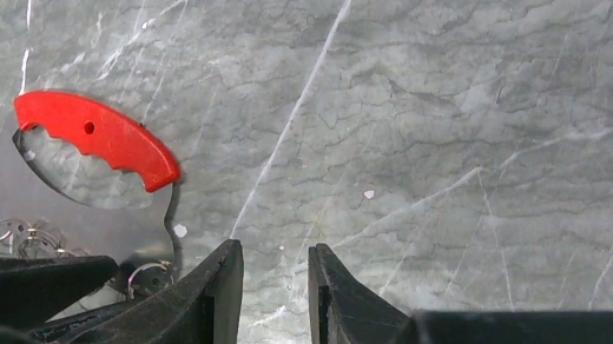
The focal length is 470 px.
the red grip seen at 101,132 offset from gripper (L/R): Left by 3.9 in.
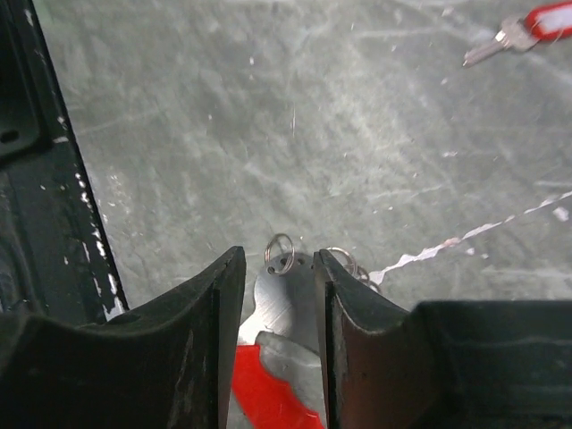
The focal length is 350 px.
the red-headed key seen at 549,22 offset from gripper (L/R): Right by 6.4 in.
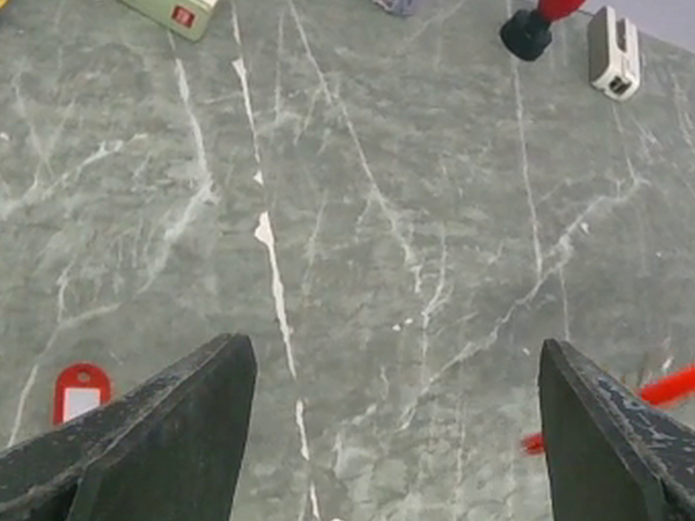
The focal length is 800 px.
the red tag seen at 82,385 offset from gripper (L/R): Left by 6.0 in.
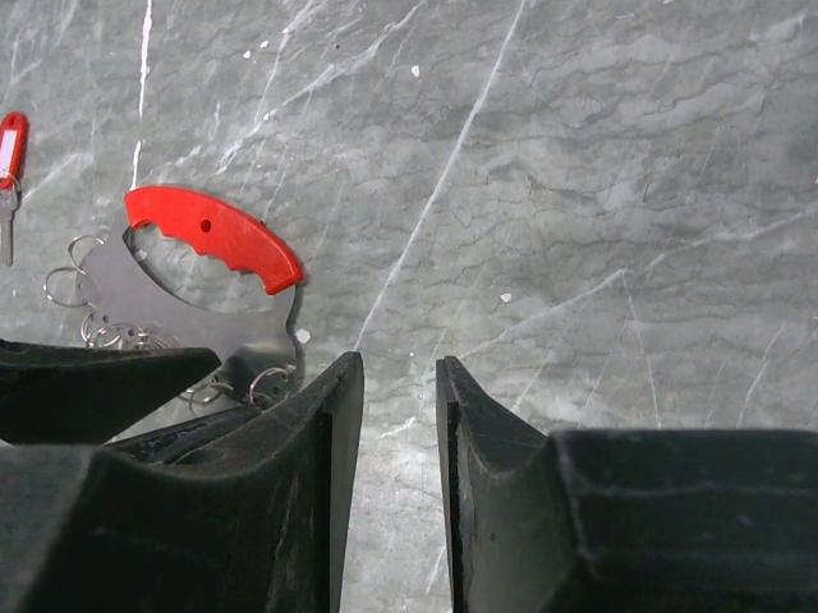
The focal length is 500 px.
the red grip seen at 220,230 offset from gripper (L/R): Left by 3.8 in.
